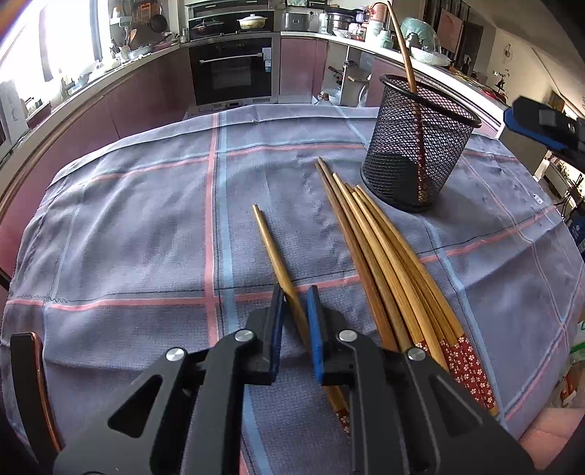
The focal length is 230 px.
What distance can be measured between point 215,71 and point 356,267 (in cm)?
222.2

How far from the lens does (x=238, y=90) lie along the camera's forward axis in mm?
1795

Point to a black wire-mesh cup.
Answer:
(416, 146)

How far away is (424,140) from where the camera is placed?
13.0 cm

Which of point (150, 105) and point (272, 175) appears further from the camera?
point (150, 105)

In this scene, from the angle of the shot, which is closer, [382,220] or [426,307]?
[426,307]

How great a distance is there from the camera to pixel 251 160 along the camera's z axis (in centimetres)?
20.3

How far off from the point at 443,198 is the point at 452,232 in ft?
0.15

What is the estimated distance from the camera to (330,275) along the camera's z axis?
0.457 ft

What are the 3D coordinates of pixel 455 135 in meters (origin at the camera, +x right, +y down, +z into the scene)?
(0.113, -0.071, 0.116)

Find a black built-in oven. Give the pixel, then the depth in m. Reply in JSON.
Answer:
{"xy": [232, 71], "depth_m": 1.613}

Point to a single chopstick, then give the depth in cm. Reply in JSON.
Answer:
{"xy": [272, 252], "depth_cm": 14.3}

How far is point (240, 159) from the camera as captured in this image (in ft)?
0.67

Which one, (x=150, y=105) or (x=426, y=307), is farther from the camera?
(x=150, y=105)

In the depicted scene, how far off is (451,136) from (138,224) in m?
0.25

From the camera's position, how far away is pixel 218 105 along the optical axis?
6.104 ft

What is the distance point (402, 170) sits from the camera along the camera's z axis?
0.16 m

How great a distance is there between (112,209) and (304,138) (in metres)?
0.21

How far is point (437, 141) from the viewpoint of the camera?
0.410ft

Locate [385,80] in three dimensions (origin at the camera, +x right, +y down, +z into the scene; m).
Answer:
(0.066, -0.113, 0.124)
